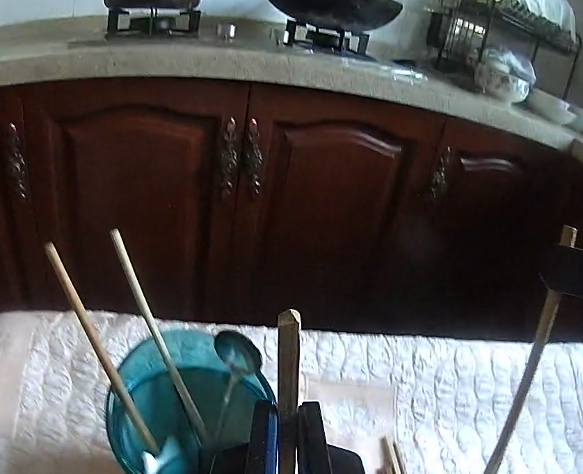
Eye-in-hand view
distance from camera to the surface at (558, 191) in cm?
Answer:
about 94.7 cm
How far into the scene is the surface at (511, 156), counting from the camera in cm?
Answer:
about 90.3 cm
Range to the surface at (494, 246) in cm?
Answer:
about 103.1 cm
